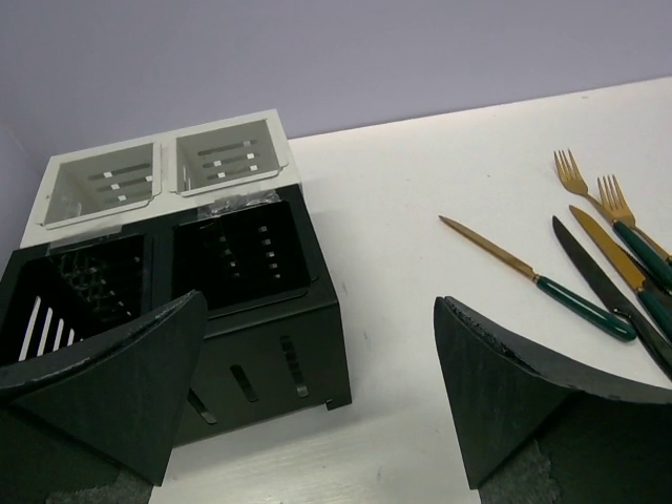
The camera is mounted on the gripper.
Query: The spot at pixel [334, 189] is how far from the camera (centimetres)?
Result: 47.7
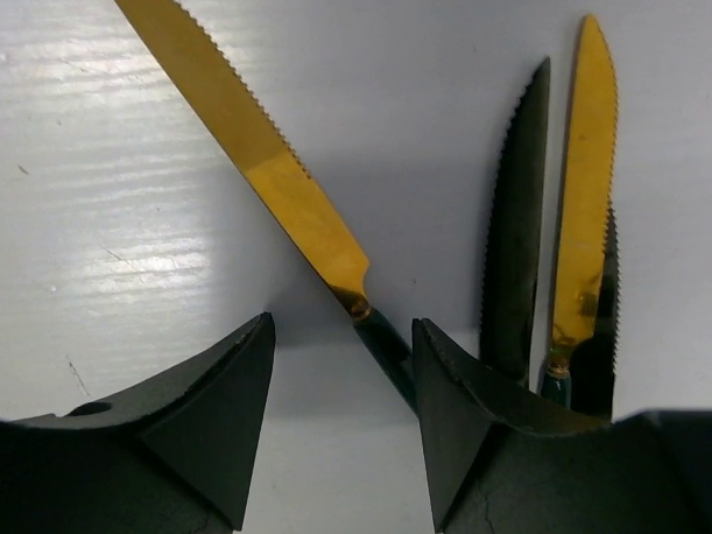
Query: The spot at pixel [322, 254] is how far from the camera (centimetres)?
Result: 13.9
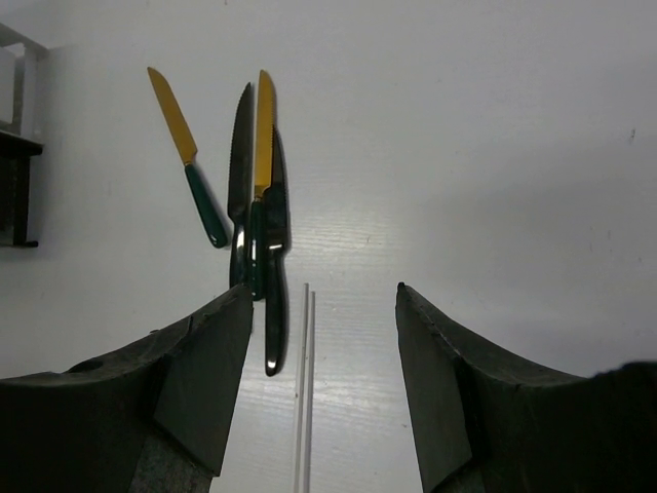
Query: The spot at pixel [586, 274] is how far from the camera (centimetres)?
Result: 26.2
